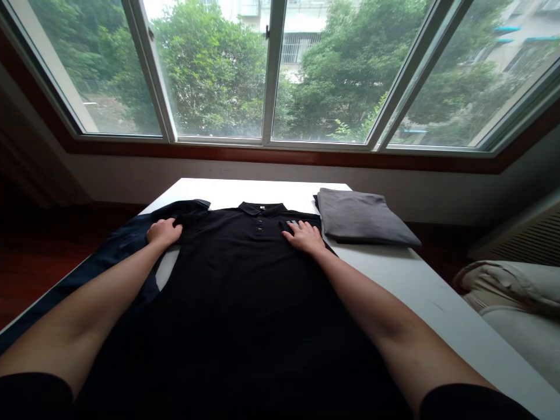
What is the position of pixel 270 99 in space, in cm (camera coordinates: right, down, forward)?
(-6.3, -86.4, 106.8)

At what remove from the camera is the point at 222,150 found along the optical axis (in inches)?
56.76

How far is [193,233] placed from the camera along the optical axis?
52.9cm

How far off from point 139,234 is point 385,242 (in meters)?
0.753

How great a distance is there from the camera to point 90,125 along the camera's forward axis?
1302 mm

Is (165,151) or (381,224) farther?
(165,151)

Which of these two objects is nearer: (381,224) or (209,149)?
(381,224)

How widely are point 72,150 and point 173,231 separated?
1725 millimetres

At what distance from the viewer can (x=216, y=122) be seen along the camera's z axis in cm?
481.8

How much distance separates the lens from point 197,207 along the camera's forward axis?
630mm

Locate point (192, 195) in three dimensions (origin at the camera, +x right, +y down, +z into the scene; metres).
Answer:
(-0.391, -0.085, 0.758)

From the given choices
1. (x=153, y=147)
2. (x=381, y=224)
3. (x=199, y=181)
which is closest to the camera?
(x=381, y=224)

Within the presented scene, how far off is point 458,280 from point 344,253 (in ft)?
4.032

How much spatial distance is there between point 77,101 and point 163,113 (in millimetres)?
824

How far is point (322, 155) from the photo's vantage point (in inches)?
58.94

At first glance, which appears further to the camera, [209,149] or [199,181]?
[209,149]

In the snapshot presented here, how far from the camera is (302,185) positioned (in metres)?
0.966

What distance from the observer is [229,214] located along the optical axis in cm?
65.4

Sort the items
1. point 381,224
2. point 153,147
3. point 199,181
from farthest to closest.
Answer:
point 153,147 → point 199,181 → point 381,224

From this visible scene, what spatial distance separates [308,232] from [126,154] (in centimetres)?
167.9

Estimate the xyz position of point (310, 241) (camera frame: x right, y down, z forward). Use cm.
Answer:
(8.0, 11.4, 52.1)

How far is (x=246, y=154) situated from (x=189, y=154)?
0.493m

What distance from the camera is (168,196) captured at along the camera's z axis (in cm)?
75.6
